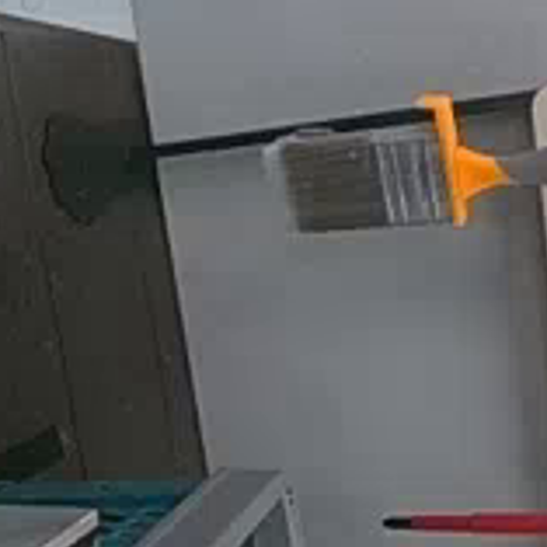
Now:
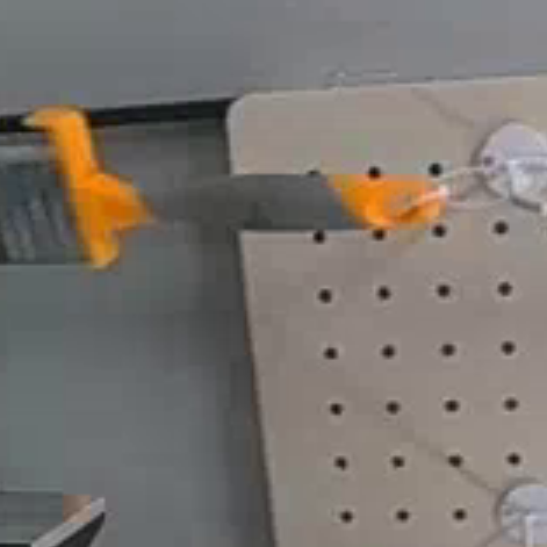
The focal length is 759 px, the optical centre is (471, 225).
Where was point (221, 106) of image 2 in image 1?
[522, 97]
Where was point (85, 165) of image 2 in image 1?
[454, 139]
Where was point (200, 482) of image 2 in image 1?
[494, 432]
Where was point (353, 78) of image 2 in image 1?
out of view
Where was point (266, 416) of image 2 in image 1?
out of view
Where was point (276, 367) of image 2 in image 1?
out of view
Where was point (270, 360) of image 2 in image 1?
out of view
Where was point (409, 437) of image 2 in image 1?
out of view
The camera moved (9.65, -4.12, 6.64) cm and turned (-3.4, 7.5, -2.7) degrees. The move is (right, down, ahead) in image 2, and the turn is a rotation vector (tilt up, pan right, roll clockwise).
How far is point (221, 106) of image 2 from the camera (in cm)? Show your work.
Match in image 1: (522, 97)
Lens distortion: small
Corrected for the turn = (522, 97) rotated by (3.4, -7.5, 2.7) degrees = (430, 50)
Disparity in x = 430 − 221 = 209 px
Pixels from centre = 430 − 471 = -41 px
Depth = (focal length × move right − pixels from centre × move ahead) ÷ disparity = (759 × 9.65 − (-41) × 6.64) ÷ 209 = (7324.35 − (-272.24)) ÷ 209 = 7596.59 ÷ 209 = 36.3 cm
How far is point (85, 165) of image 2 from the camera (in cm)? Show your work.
Match in image 1: (454, 139)
Lens distortion: small
Corrected for the turn = (454, 139) rotated by (3.4, -7.5, 2.7) degrees = (358, 89)
Disparity in x = 358 − 85 = 273 px
Pixels from centre = 358 − 471 = -113 px
Depth = (focal length × move right − pixels from centre × move ahead) ÷ disparity = (759 × 9.65 − (-113) × 6.64) ÷ 273 = (7324.35 − (-750.32)) ÷ 273 = 8074.67 ÷ 273 = 29.6 cm
